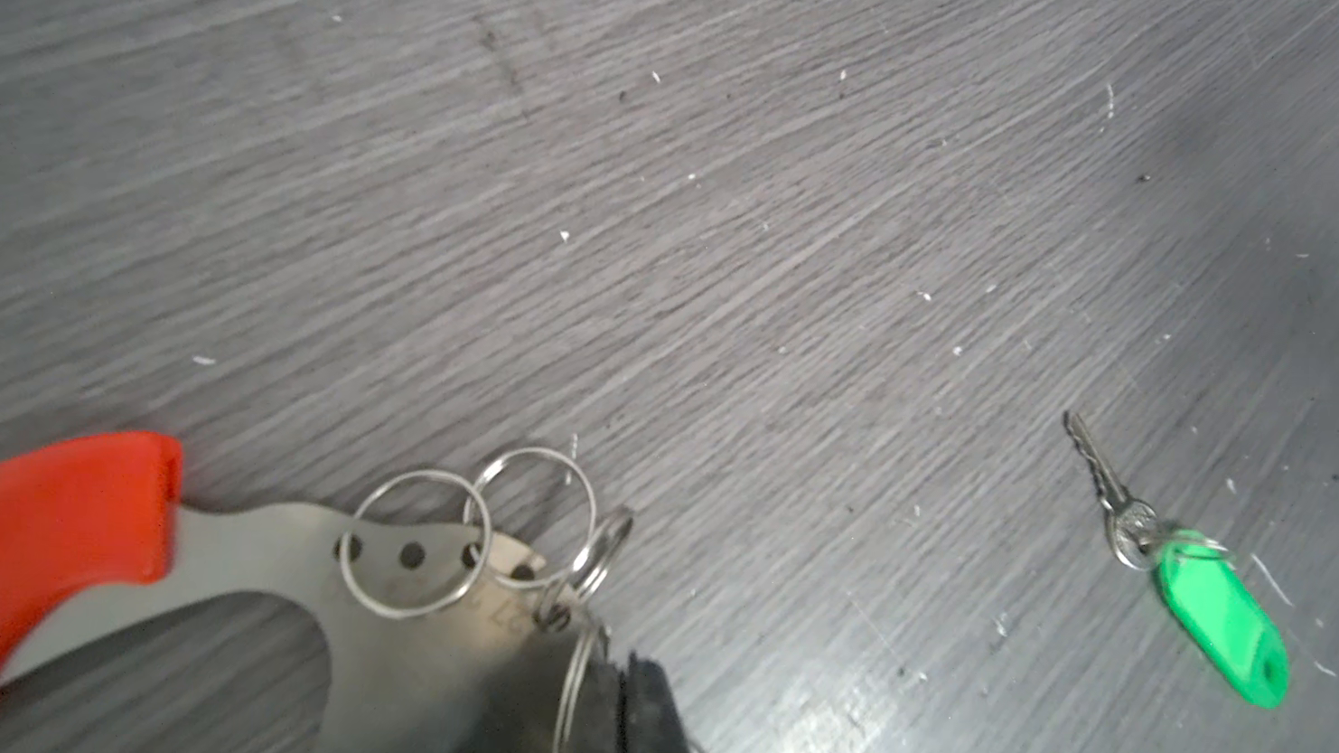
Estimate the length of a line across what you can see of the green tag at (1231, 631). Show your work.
Real size ≈ 5.2 cm
Edge pixels: (1171, 534), (1277, 705)
Apparent size = sqrt((1277 - 1171)^2 + (705 - 534)^2) = 201 px
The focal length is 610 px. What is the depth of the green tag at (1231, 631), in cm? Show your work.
Distance = focal length * real size / apparent size = 610 * 5.2 / 201 = 15.8 cm
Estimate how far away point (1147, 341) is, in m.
0.173
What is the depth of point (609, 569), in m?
0.113
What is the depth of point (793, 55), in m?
0.155
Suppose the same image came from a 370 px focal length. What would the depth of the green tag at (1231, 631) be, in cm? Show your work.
Distance = focal length * real size / apparent size = 370 * 5.2 / 201 = 9.6 cm
